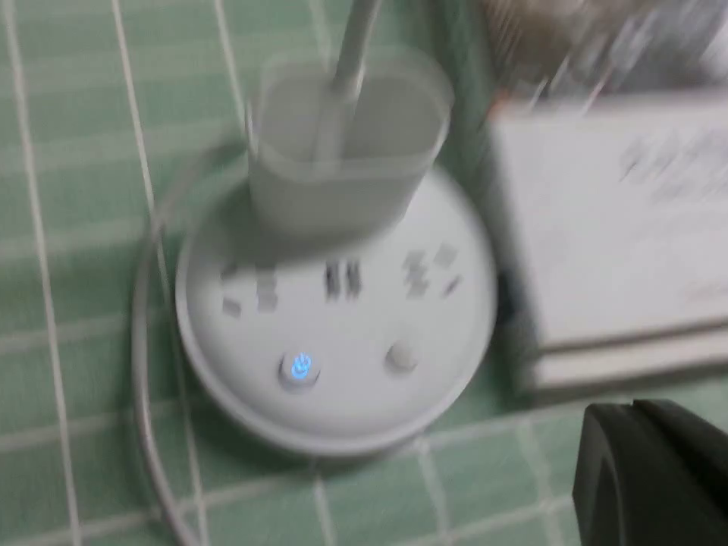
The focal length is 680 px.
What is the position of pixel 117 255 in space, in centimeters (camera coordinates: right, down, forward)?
(-10.7, -0.8, 30.1)

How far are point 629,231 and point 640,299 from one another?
3.1 cm

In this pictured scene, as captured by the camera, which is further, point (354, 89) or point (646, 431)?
point (354, 89)

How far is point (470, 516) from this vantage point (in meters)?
0.290

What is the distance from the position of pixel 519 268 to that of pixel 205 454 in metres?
0.153

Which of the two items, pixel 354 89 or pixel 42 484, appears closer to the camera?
pixel 354 89

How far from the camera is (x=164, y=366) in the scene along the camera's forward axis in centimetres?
29.1

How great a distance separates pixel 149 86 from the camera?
32.4 cm

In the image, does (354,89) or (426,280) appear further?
(426,280)

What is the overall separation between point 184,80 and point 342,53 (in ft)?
0.432

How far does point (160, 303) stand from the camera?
299mm

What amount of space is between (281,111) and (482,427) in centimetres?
16.2

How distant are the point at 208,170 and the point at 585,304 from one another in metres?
0.178

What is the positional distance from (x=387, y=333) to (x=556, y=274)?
7.5cm

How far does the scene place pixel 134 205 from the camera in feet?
1.012

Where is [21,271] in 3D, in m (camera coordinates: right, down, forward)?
(-0.145, -0.001, 0.293)

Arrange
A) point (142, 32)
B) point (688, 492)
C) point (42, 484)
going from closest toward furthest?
point (688, 492) < point (42, 484) < point (142, 32)

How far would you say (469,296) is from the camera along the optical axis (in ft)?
0.944

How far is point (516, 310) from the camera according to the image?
29.6 centimetres

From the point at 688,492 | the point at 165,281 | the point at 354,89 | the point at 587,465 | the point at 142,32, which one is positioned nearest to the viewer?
the point at 688,492

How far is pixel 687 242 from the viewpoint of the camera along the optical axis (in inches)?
11.83

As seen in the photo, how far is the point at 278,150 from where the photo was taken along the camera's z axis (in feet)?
0.800

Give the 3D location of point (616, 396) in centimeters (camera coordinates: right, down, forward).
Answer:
(11.7, 5.8, 31.8)
